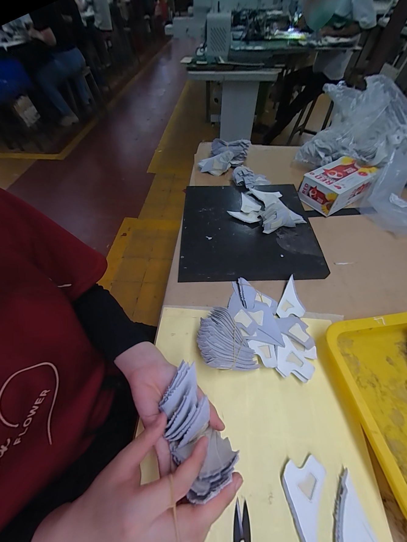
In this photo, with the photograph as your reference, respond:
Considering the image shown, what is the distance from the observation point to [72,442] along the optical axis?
30.1cm

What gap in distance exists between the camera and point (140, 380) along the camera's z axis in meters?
0.254

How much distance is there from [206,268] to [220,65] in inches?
53.12

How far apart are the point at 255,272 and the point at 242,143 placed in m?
0.435

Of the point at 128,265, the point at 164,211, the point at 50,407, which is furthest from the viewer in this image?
the point at 164,211

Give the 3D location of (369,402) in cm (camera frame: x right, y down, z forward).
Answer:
(24.5, 19.4, 29.0)

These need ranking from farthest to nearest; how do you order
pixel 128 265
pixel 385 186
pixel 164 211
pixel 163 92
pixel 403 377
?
pixel 163 92 > pixel 164 211 > pixel 128 265 > pixel 385 186 > pixel 403 377

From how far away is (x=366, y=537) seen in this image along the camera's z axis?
0.219 meters

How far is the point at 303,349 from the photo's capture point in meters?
0.333

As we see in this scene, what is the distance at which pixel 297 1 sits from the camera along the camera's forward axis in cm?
117.4

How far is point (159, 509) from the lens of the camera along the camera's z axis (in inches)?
6.46

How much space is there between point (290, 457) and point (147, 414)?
19.7 centimetres

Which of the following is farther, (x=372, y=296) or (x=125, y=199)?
(x=125, y=199)

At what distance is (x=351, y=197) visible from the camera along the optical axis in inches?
19.46

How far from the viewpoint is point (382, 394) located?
293 millimetres

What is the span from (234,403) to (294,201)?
0.480 metres

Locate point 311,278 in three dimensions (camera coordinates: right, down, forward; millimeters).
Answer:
(224, 15, 407)

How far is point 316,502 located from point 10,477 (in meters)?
0.356

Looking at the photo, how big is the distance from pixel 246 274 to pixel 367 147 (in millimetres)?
493

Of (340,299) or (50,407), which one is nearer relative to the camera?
(50,407)

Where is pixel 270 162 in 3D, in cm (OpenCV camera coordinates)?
(25.0, -40.1, 72.7)

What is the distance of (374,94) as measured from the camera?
1.523 feet

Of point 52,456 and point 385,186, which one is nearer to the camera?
point 52,456
